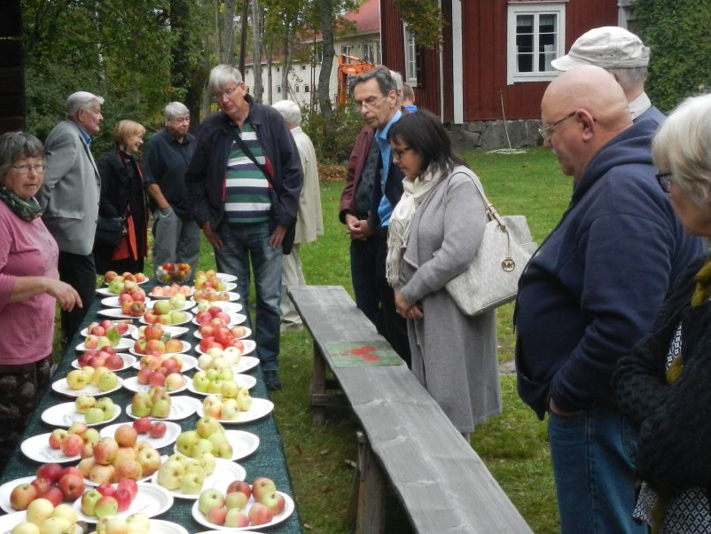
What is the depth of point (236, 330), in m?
4.414
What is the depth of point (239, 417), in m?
3.320
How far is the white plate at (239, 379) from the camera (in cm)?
369.7
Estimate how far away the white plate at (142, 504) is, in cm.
254.7
